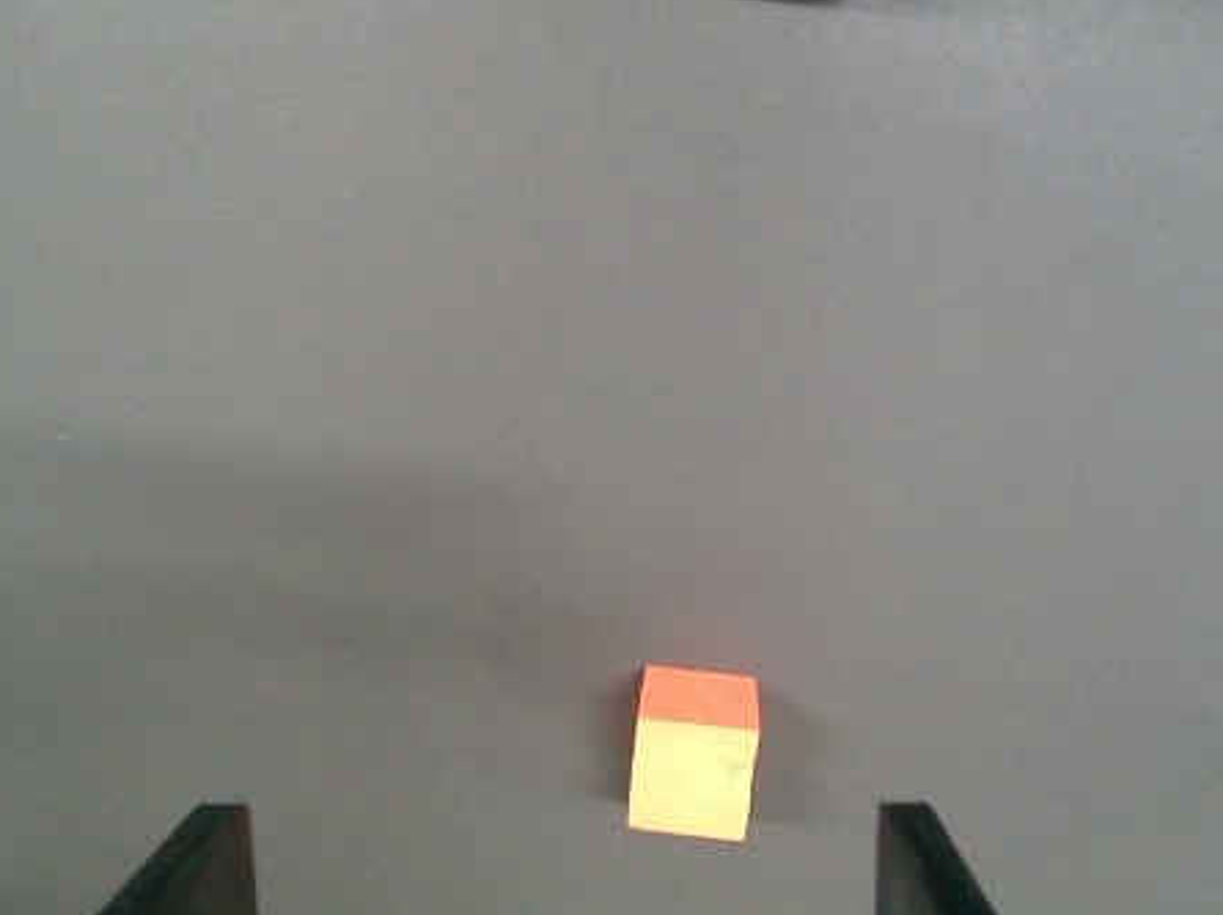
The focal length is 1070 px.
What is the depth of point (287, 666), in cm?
59.6
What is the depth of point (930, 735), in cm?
57.4
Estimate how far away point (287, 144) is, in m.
0.528
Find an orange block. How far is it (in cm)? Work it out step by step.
Pixel: (696, 748)
Opposite edges: (686, 833), (704, 674)
Size in the image = sqrt((704 - 686)**2 + (833 - 674)**2) = 160 px
True size ~ 8.1 cm
Depth = focal length * true size / size in the image = 1070 * 8.1 / 160 = 54.2 cm
